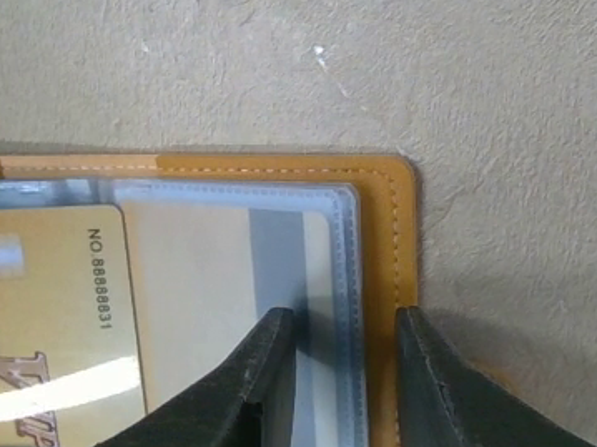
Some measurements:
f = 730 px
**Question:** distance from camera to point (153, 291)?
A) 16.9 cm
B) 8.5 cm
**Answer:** A

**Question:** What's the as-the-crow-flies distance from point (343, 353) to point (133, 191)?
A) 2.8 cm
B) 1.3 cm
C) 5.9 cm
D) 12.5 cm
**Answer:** C

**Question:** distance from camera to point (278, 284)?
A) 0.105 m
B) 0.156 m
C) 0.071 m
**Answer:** B

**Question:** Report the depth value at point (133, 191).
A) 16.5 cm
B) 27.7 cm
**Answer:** A

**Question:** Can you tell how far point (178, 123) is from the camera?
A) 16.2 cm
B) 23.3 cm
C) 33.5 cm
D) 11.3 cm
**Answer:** A

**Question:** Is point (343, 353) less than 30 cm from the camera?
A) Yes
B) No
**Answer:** A

